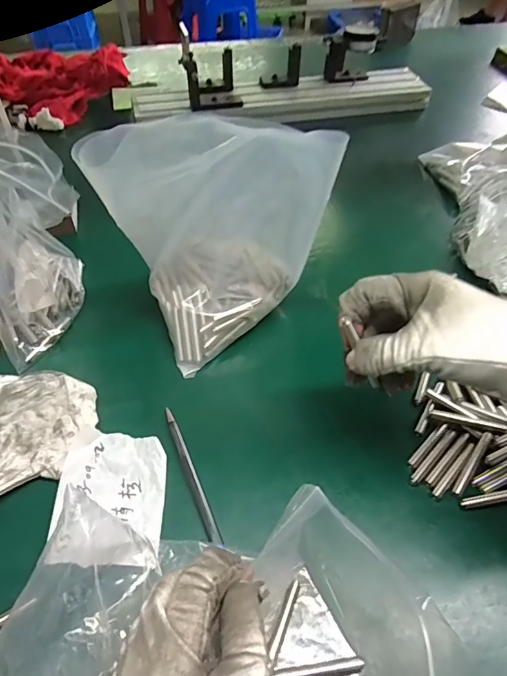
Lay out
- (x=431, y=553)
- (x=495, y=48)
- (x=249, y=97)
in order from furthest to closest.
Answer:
1. (x=495, y=48)
2. (x=249, y=97)
3. (x=431, y=553)

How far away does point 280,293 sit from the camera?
43.4 cm

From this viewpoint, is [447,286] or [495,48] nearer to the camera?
[447,286]

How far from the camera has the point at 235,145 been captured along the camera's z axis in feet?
0.99

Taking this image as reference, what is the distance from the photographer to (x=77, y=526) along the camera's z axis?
0.31 metres

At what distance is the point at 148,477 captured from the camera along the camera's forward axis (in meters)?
0.34

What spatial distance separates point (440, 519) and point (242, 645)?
0.586 feet

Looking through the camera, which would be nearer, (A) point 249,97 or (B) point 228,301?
(B) point 228,301

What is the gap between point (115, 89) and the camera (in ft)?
2.59

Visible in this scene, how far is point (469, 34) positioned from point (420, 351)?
1.13 meters

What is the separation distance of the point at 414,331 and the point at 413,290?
0.02 m

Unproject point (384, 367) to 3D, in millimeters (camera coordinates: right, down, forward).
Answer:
(78, 18, 268)

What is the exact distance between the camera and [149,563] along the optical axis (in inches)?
11.86

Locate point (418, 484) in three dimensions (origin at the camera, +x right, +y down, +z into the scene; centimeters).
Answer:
(12.2, 10.8, 33.3)

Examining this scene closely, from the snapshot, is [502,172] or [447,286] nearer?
[447,286]

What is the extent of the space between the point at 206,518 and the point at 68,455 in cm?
11.3

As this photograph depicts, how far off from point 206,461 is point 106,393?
0.11 m

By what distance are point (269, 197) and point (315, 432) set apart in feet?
0.62

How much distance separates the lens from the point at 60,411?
0.36 m

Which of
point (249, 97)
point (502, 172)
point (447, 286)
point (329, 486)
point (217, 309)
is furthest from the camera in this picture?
point (249, 97)

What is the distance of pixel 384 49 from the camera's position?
1003 millimetres

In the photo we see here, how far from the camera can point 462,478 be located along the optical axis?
0.33m

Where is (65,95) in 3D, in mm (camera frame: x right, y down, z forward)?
(-310, -399, 743)
